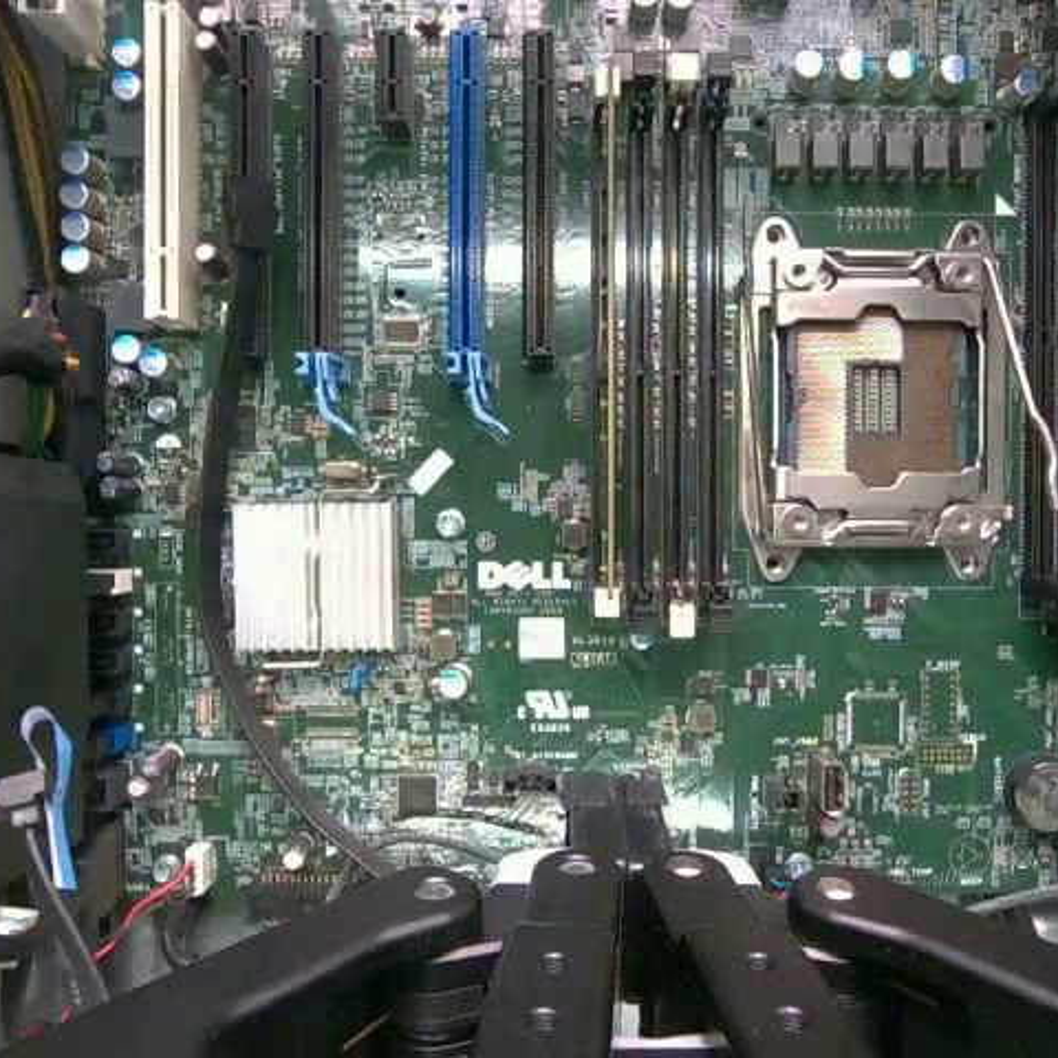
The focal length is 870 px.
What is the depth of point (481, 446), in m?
0.249
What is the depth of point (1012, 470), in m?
0.250
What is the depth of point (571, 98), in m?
0.247
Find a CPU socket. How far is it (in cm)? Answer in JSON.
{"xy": [873, 380], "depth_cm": 24.8}
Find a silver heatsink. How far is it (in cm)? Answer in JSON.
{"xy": [316, 560], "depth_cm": 24.1}
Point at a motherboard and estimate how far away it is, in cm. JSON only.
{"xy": [657, 461], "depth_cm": 24.7}
